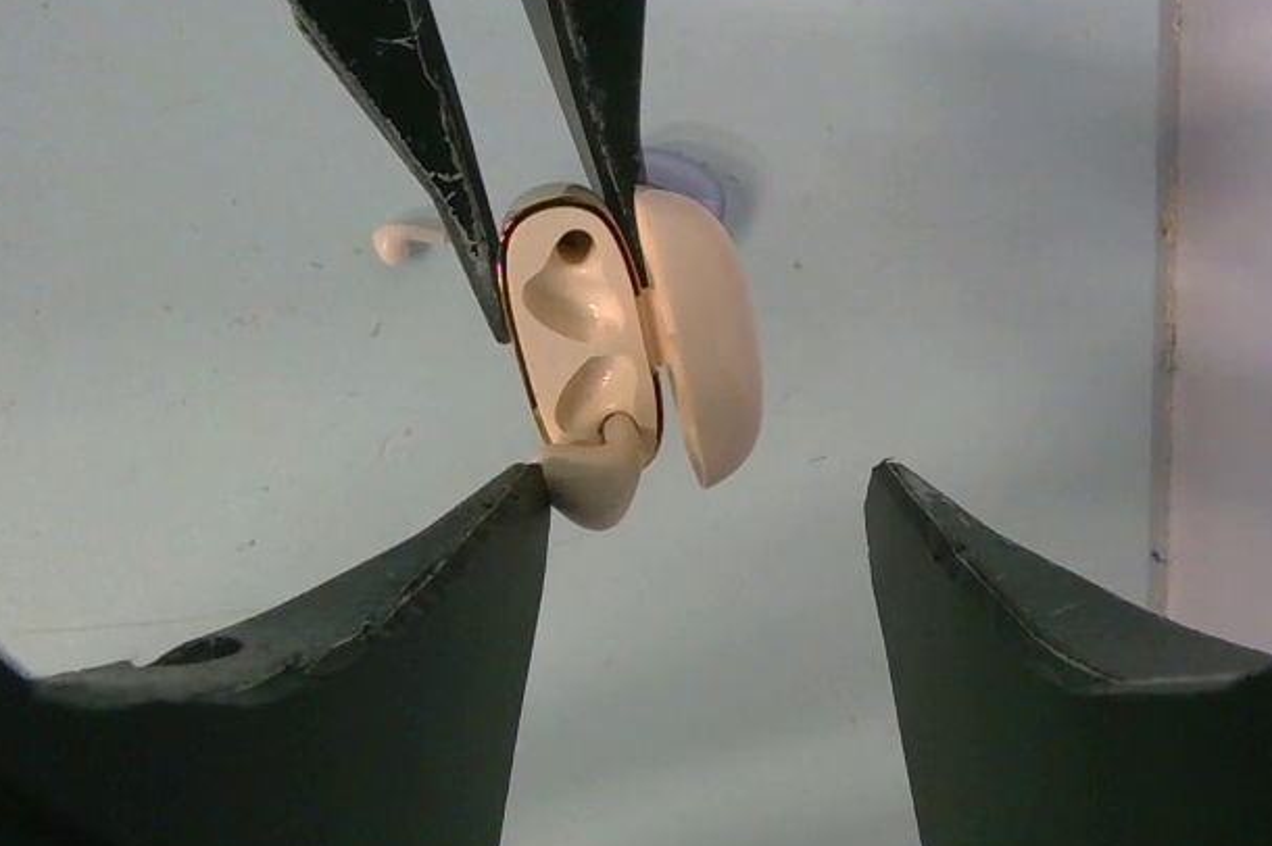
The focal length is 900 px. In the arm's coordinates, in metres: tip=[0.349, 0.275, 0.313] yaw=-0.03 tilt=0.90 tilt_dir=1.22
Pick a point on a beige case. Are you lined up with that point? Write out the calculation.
Beige case: at (614, 326)
Spot straight below the gripper: (700, 477)
Gap right in the picture ≈ -0.013 m
Gap up in the picture ≈ 0.026 m
Picture right, in the arm's axes = (cos(yaw), sin(yaw)) = (cos(-0.03), sin(-0.03)) = (1.000, -0.030)
Picture up, in the arm's axes = (-sin(yaw), cos(yaw)) = (0.030, 1.000)
Move = gap right · picture right + gap up · picture up = -0.013 · (1.000, -0.030) + 0.026 · (0.030, 1.000) = (-0.012, 0.026) m
Target = tip + move = (0.349, 0.275) + (-0.012, 0.026) = (0.337, 0.301) m
Distance to move = √((-0.012)² + 0.026²) = 0.029 m
Lined up (within 0.02 m)? 0.029 ≥ 0.02, so no
